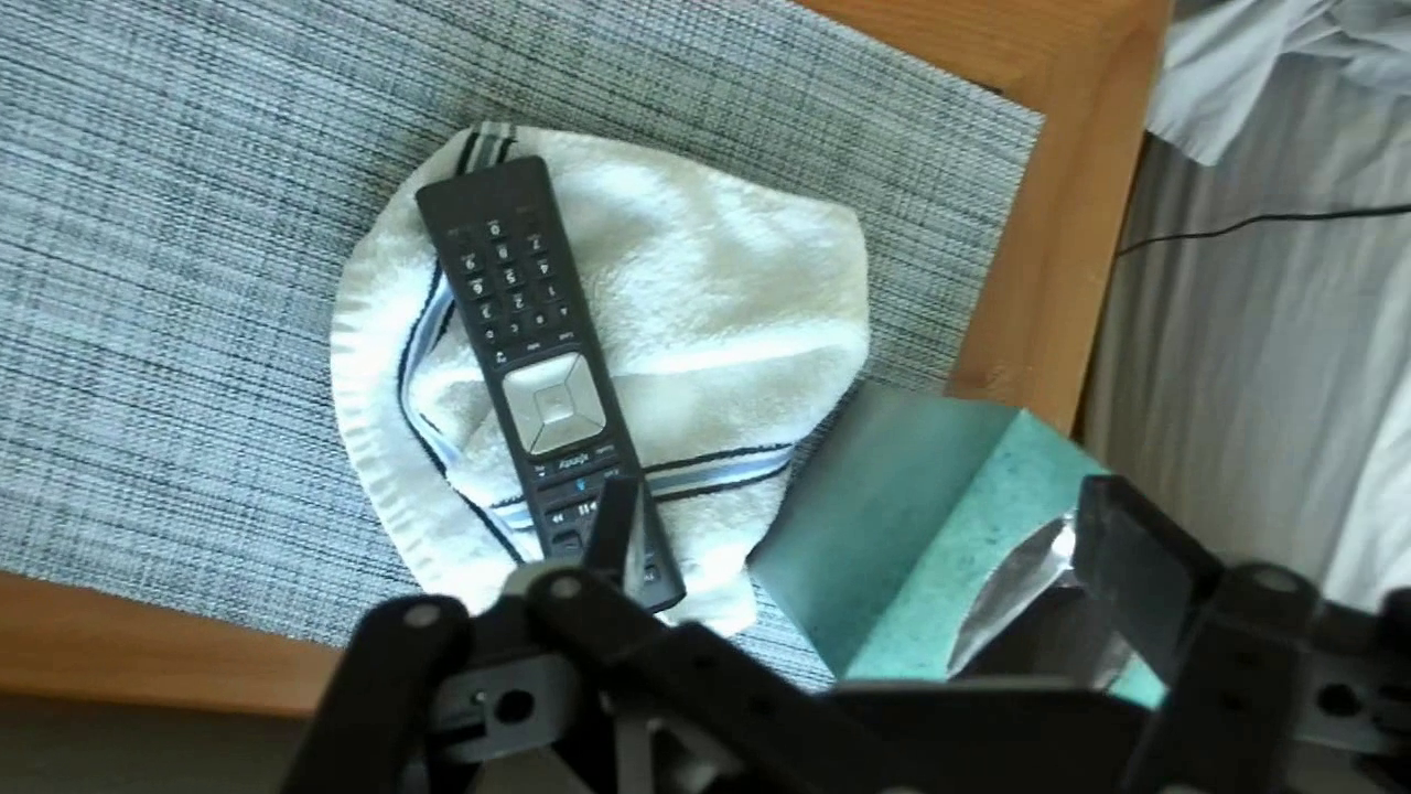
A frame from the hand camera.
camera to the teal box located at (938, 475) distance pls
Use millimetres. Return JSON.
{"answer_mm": 267}
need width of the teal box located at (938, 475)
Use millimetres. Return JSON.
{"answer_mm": 105}
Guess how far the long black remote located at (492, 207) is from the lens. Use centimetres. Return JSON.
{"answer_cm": 30.4}
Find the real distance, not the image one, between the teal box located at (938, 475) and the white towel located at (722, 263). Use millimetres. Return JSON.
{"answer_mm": 127}
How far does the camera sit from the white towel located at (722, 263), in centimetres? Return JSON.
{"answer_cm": 33.3}
